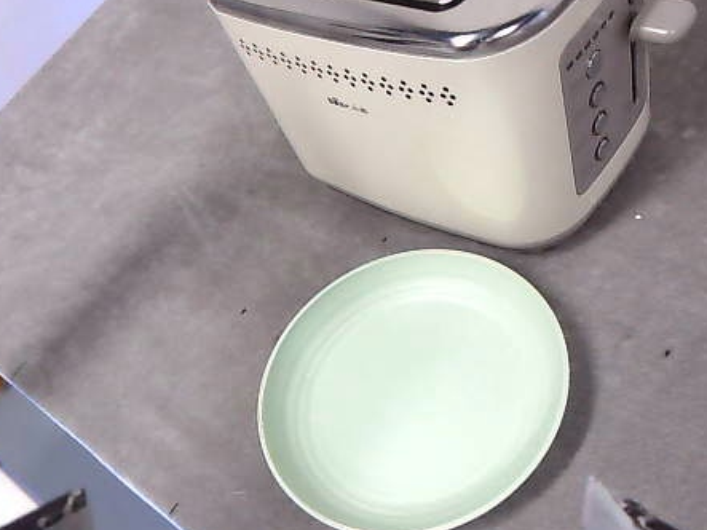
Q1. For the toaster, what's the left/right correction for the gripper? No need to be exact. Reply in plain English.
A1. The lateral offset of the toaster from the gripper fingertips is 0.07 m to the right.

Q2. How far away from the fingertips is the plate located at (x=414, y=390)? No need to be exact. Reply in plain English.
A2. Distance from the fingertips to the plate: 0.33 m.

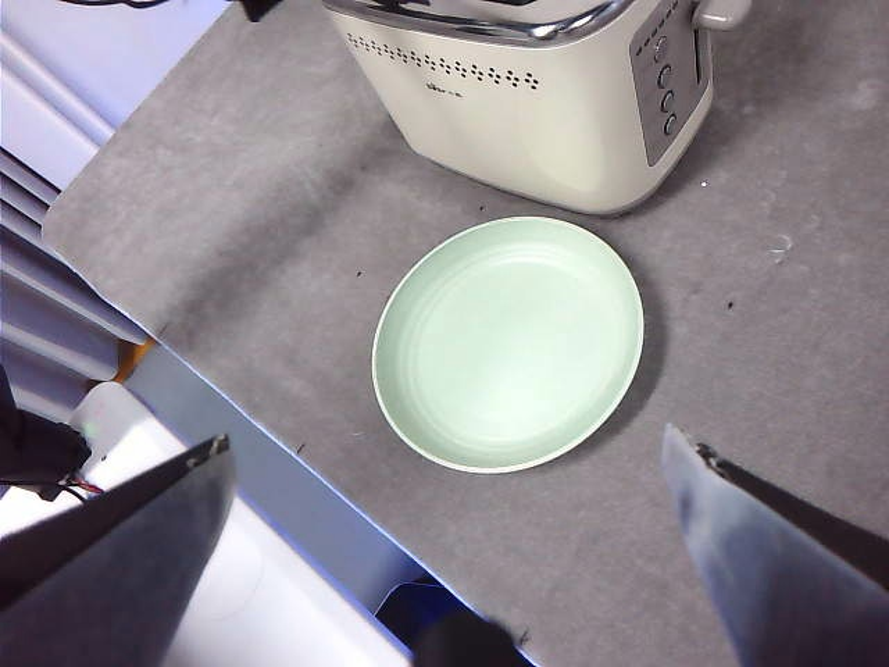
Q3. For the toaster, what's the left/right correction for the gripper? No need to be exact. Reply in plain English.
A3. The lateral offset of the toaster from the gripper fingertips is 0.06 m to the right.

Q4. How far away from the fingertips is the plate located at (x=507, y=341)? No need to be exact. Reply in plain English.
A4. Distance from the fingertips to the plate: 0.33 m.

